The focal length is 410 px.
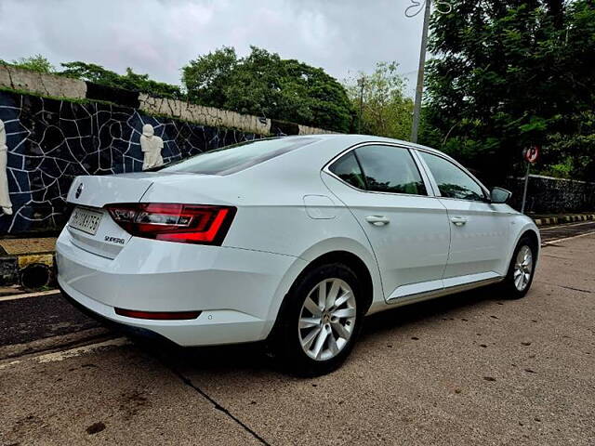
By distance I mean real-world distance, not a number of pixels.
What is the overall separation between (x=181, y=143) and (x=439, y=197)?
554 cm

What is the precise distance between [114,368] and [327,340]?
1230 mm

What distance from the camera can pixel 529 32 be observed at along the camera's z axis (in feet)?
36.0

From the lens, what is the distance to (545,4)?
12.9 meters

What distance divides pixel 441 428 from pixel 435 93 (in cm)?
1389

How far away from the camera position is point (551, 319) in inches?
143

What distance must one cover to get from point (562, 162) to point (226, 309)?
60.5 feet

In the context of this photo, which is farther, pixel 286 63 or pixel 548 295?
pixel 286 63

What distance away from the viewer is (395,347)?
2.84 meters

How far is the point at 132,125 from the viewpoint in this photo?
692cm

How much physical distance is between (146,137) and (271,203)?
18.6 ft

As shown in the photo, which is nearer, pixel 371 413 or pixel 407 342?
pixel 371 413

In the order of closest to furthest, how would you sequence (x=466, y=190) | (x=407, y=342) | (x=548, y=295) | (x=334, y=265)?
(x=334, y=265) → (x=407, y=342) → (x=466, y=190) → (x=548, y=295)

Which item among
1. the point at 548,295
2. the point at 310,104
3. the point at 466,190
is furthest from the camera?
the point at 310,104

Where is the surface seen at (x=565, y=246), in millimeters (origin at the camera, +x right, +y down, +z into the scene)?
(5741, 507, 8828)

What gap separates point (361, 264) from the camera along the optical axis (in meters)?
2.48

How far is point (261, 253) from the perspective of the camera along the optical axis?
1.98 metres

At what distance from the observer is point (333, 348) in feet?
7.86

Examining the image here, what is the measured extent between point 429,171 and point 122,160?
5.42 m

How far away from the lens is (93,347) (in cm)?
265

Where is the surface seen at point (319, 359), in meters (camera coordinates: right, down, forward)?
(0.12, 0.76, 2.31)

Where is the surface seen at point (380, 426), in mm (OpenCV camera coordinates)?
(382, 933, 1895)

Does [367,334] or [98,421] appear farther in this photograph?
[367,334]
